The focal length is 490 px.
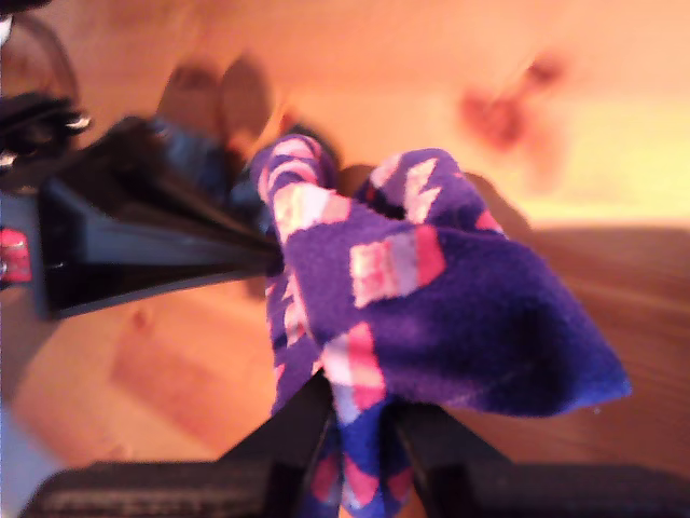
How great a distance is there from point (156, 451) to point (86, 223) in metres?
0.229

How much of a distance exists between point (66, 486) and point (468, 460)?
5.6 cm

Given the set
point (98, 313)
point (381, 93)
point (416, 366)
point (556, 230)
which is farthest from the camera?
point (98, 313)

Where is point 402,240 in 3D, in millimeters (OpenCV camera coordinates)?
(10, -4, 93)

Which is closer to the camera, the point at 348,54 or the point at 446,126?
the point at 446,126

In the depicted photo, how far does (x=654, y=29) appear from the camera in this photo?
20.2cm

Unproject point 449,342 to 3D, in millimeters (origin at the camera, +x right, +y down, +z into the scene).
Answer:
(18, 15, 89)

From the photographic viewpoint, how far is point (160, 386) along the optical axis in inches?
13.85

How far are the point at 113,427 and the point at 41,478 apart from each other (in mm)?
119

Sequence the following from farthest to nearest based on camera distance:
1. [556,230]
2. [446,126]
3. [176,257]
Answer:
[446,126] > [556,230] > [176,257]

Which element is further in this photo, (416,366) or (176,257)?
(176,257)

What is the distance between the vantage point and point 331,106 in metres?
0.294

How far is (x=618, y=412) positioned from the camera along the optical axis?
19.6 centimetres

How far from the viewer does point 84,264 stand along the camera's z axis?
0.190 metres

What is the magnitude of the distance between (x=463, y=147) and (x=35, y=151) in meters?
0.189

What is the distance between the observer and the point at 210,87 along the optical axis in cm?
35.9

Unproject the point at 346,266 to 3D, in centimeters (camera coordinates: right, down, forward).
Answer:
(-0.1, 0.1, 9.6)

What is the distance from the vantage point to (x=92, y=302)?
0.189 meters

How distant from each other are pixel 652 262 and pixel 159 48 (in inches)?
15.20

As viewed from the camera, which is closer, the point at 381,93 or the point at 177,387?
the point at 381,93

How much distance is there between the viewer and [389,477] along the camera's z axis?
97 millimetres

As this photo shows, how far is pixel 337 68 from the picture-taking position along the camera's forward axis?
0.294m

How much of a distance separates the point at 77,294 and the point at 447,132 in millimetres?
183
